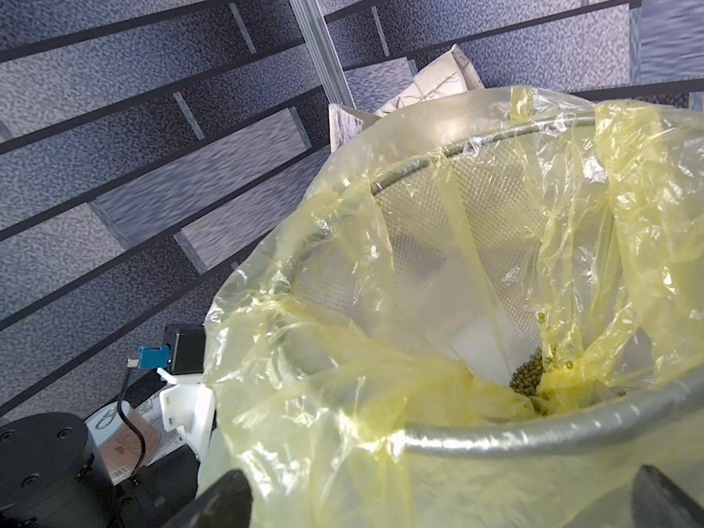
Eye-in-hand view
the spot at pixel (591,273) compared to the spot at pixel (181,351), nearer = The spot at pixel (591,273)
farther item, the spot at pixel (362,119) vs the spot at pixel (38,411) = The spot at pixel (38,411)
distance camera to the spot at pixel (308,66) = 81.2 cm
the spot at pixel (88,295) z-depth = 68.2 cm
